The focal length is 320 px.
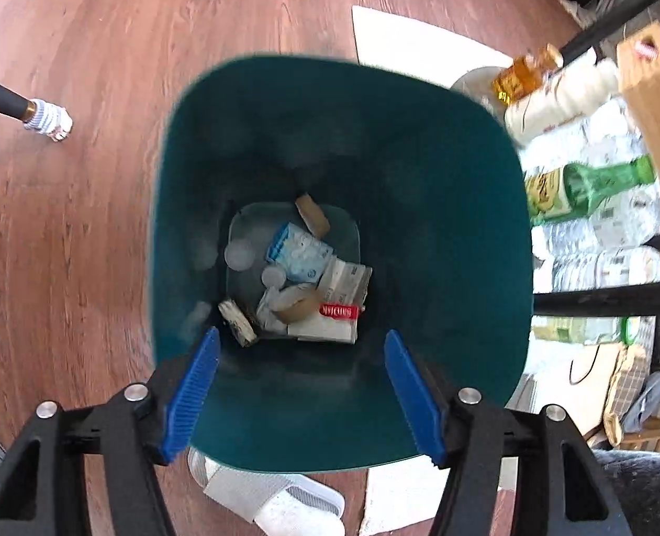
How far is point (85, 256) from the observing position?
0.354 meters

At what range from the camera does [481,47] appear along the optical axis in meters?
0.552

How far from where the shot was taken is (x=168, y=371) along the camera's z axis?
8.3cm

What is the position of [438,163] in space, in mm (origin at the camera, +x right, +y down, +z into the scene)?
(92, -85, 247)

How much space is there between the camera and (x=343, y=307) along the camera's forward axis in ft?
1.270

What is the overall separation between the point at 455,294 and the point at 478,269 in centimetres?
3.7

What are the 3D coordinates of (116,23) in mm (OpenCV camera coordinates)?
(-379, -443, 357)

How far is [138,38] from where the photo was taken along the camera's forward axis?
371 millimetres

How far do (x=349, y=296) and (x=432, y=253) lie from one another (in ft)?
0.513

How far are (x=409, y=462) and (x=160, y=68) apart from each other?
768mm

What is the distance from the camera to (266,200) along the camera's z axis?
1.329ft

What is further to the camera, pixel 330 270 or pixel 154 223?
pixel 330 270

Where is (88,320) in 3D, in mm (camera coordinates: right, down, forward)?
(-334, 80, 352)

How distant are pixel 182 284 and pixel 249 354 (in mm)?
161

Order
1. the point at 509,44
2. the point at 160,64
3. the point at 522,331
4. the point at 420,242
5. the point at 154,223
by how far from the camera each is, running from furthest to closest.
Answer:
the point at 509,44, the point at 160,64, the point at 420,242, the point at 522,331, the point at 154,223

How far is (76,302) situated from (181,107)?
380 millimetres

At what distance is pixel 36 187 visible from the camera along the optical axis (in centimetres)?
32.8

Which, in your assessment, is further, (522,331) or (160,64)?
(160,64)

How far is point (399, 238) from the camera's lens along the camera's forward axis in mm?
359

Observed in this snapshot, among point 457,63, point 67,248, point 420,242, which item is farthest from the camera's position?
point 457,63

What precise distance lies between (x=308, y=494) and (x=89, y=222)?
1.692ft

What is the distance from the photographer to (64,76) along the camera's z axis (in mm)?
334

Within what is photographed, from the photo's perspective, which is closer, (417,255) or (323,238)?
(417,255)
